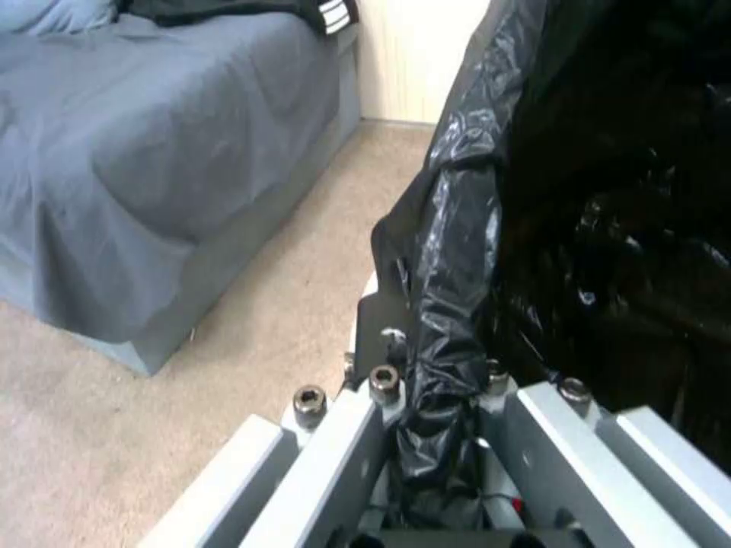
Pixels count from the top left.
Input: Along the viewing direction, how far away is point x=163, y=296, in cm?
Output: Point x=163, y=296 sits about 48.3 cm away.
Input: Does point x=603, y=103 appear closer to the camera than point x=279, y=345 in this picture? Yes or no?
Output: Yes
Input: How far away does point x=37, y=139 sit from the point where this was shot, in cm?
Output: It's 43.5 cm away.
